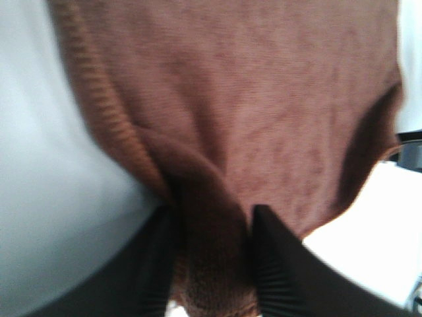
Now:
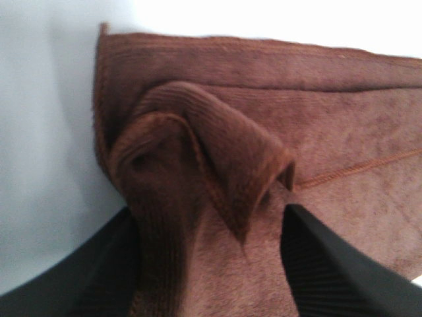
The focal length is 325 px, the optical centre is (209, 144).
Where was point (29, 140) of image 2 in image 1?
out of view
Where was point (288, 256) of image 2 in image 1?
on the gripper
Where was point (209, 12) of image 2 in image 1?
out of view
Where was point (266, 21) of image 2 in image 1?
out of view
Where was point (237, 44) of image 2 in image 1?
out of view
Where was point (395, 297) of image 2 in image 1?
on the gripper
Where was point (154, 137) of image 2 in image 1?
moved
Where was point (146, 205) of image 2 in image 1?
moved
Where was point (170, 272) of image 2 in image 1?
moved
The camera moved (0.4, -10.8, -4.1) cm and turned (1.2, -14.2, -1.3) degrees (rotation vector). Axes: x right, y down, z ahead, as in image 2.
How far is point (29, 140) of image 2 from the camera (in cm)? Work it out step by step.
Match in image 1: out of view, so can't triangulate
Estimated depth ≈ 10.5 cm
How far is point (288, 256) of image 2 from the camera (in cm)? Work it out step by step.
Match in image 1: it moves with the camera, so can't triangulate
Estimated depth ≈ 11.2 cm
